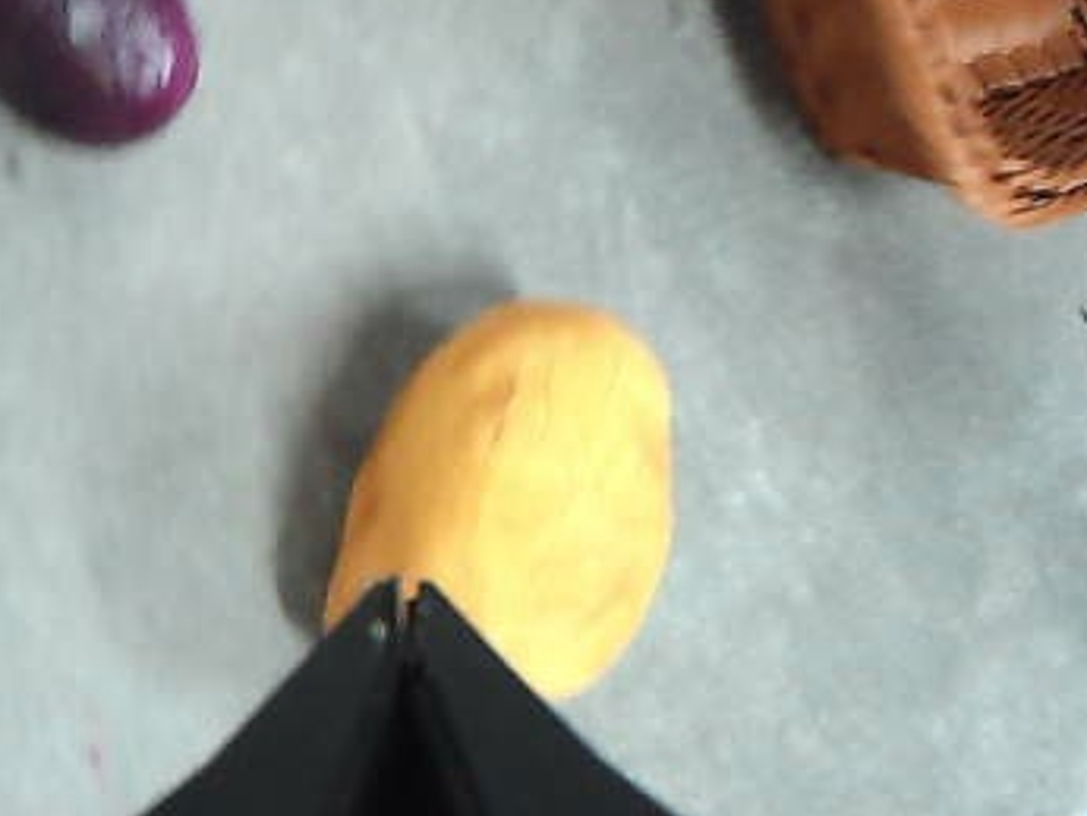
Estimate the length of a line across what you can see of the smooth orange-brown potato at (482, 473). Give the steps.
Actual span: about 6.1 cm
Opposite edges: (376, 440), (674, 535)
Span in the image = sqrt((674 - 376)^2 + (535 - 440)^2) = 313 px
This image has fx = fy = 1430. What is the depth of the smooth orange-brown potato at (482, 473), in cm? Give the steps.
Distance from the camera = focal length * actual span / span in the image = 1430 * 6.1 / 313 = 27.9 cm
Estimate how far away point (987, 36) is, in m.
0.445
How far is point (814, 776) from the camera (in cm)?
35.7
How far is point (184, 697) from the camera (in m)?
0.274
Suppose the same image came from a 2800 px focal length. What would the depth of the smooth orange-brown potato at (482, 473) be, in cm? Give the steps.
Distance from the camera = focal length * actual span / span in the image = 2800 * 6.1 / 313 = 54.6 cm
